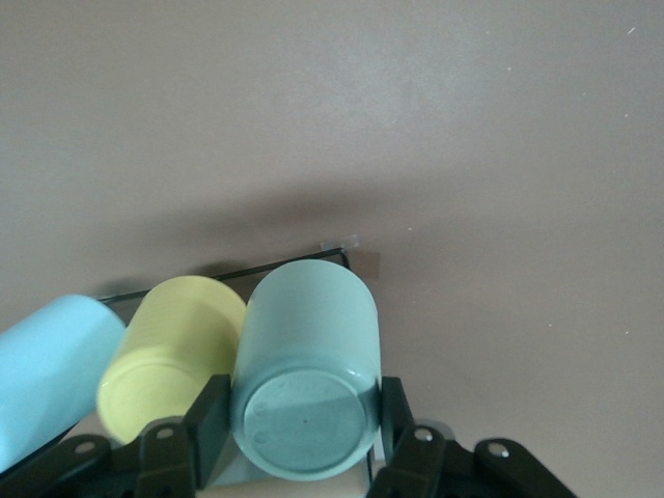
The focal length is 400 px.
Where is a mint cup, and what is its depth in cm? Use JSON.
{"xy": [306, 352], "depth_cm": 14.0}
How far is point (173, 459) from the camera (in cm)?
10.3
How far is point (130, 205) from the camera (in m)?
0.319
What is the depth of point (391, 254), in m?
0.328
